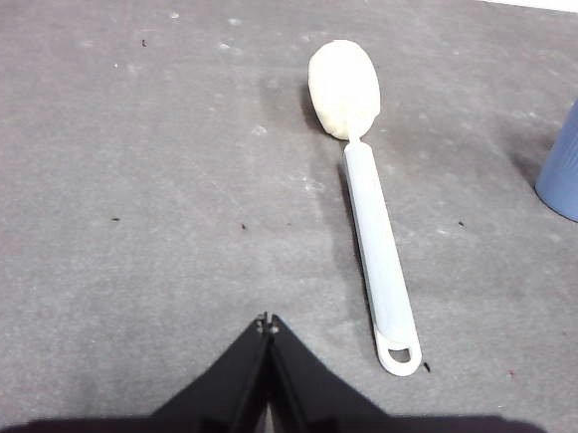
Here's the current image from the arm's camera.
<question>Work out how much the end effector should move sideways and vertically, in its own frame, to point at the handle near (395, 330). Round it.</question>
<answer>right by 6 cm / down by 5 cm</answer>
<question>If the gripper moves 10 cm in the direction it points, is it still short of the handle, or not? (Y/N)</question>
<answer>N</answer>
